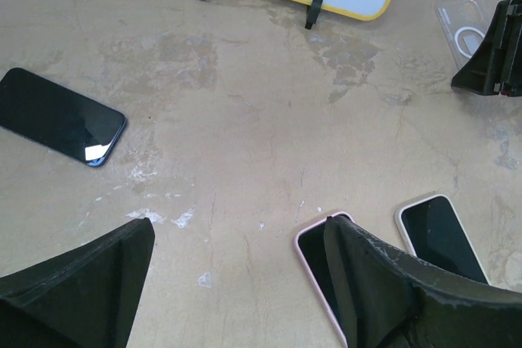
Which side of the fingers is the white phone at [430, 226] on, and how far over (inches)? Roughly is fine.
Best guess: 8 inches to the right.
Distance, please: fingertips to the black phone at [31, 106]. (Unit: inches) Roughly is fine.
roughly 14 inches
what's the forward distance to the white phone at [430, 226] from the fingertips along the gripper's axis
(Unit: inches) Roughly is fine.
Roughly 5 inches.
